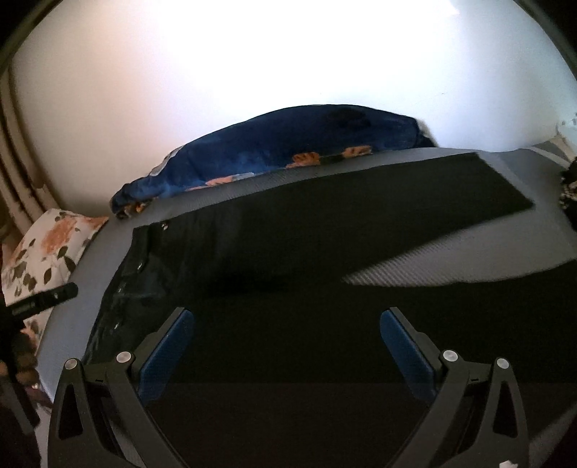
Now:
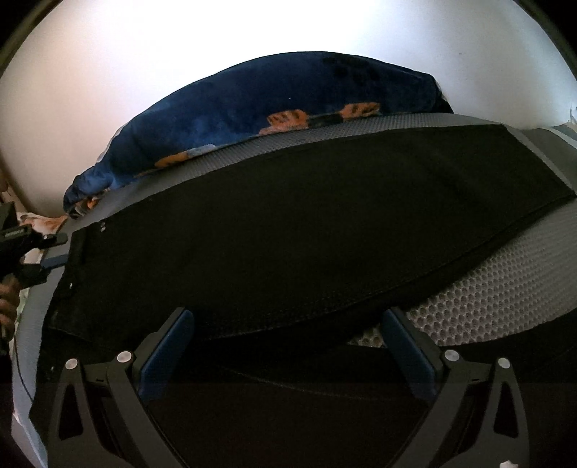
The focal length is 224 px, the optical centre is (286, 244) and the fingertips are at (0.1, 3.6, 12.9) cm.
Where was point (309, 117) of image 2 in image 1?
[321, 157]
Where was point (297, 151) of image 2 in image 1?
[311, 183]
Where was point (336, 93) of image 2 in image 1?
[339, 139]
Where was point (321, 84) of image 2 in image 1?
[329, 133]
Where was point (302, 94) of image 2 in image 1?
[316, 140]
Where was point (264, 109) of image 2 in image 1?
[290, 151]
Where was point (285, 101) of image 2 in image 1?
[304, 145]
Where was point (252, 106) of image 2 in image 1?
[282, 148]
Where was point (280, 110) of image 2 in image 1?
[301, 152]
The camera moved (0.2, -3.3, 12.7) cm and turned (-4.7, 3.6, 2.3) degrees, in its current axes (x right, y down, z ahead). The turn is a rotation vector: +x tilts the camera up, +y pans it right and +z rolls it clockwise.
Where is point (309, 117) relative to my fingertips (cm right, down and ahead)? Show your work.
In image 1: (321, 157)
Lens distortion: too large to triangulate
Depth ≈ 25.9 cm
Right of the camera ≈ 3.0 cm
Down from the camera ≈ -16.7 cm
From the fingertips = (right, down, depth) − fingertips = (3.0, -16.7, 25.9) − (0.1, 3.6, 12.9) = (2.9, -20.3, 13.0) cm
Would the fingertips close on that exact spot? no
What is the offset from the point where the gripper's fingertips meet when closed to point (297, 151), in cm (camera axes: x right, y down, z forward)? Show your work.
In image 1: (311, 183)
Lens distortion: too large to triangulate
Depth ≈ 22.4 cm
Right of the camera ≈ 1.1 cm
Down from the camera ≈ -9.9 cm
From the fingertips = (right, down, depth) − fingertips = (1.1, -9.9, 22.4) − (0.1, 3.6, 12.9) = (1.0, -13.5, 9.5) cm
Would the fingertips close on that exact spot? no
